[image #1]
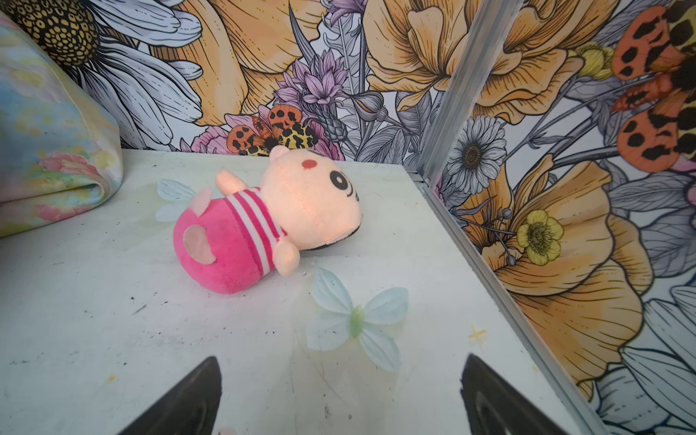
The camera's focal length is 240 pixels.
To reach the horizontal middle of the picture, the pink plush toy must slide right.
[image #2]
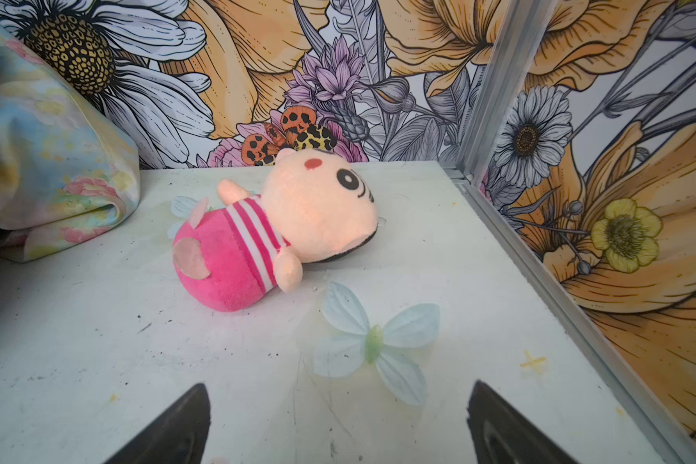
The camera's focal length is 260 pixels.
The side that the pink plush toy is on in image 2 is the left.
